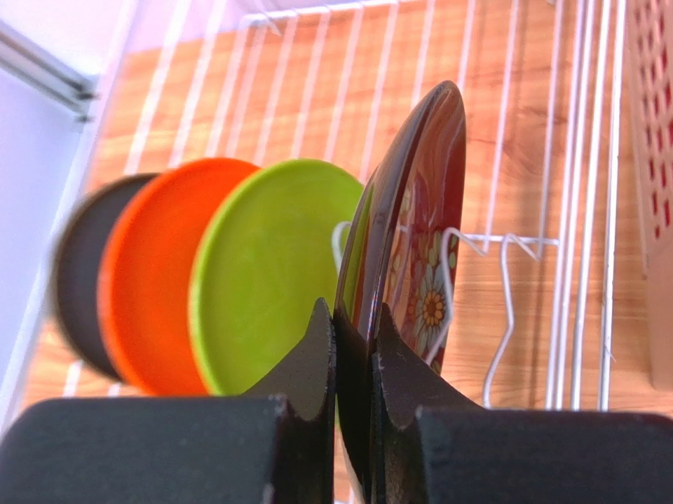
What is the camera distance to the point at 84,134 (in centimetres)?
55.9

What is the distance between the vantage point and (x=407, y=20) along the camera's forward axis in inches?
14.60

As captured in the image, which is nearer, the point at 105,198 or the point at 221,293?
the point at 221,293

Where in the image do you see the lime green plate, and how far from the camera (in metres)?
(270, 275), 0.227 metres

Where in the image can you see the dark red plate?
(420,226)

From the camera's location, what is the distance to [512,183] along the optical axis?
0.990ft

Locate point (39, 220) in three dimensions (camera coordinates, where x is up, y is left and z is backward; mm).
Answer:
(36, 334, -528)

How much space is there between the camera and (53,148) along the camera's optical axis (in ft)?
1.795

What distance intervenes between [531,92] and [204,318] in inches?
10.46

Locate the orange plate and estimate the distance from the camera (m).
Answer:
[150,275], 0.225 m

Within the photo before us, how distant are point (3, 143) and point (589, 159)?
0.568 metres

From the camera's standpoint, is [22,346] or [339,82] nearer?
[339,82]

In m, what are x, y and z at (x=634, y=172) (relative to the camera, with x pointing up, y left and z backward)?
(0.050, -0.187, -0.273)

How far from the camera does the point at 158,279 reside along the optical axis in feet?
0.748

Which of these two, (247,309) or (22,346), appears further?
(22,346)

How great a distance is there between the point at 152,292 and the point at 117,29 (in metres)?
0.400

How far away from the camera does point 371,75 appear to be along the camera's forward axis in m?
0.370

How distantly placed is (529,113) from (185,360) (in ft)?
0.891

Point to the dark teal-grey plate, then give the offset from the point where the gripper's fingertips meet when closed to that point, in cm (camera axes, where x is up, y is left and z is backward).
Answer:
(75,278), offset (0.5, 15.1, -10.8)

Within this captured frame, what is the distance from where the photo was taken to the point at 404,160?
123 millimetres

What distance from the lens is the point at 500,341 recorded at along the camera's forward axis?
277mm
